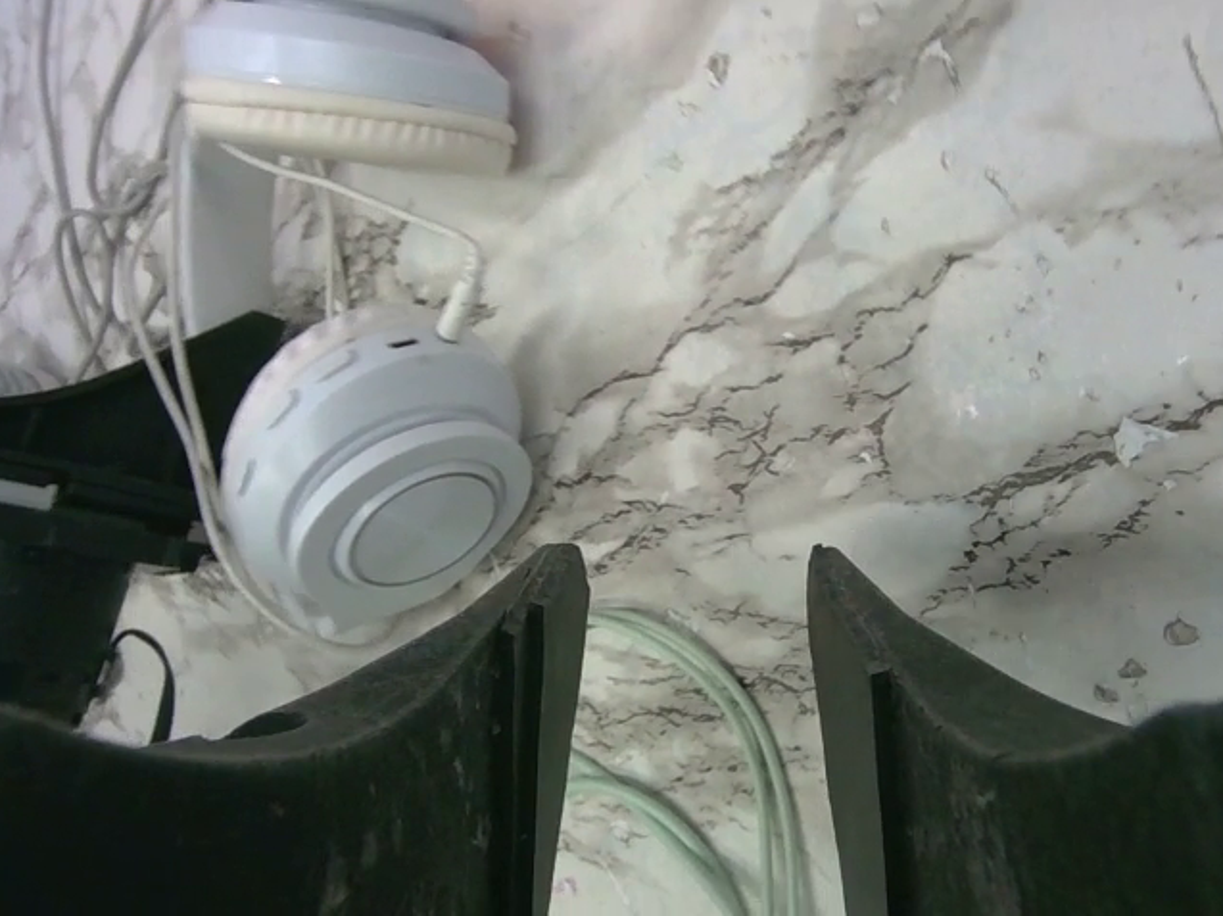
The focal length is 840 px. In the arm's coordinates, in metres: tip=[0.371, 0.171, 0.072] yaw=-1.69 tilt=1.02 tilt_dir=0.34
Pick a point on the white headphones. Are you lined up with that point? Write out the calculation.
White headphones: at (384, 494)
Where the gripper would land, going straight down: (847, 539)
Error right in the image ≈ -0.099 m
Error up in the image ≈ 0.010 m
Image right, in the arm's axes = (cos(yaw), sin(yaw)) = (cos(-1.69), sin(-1.69)) = (-0.119, -0.993)
Image up, in the arm's axes = (-sin(yaw), cos(yaw)) = (0.993, -0.119)
Move = error right * image right + error up * image up = -0.099 * (-0.119, -0.993) + 0.010 * (0.993, -0.119) = (0.022, 0.097) m
Goal = tip + move = (0.371, 0.171) + (0.022, 0.097) = (0.393, 0.268) m
Distance to move = sqrt(0.022^2 + 0.097^2) = 0.099 m
Lined up (within 0.02 m)? 0.099 >= 0.02, so no
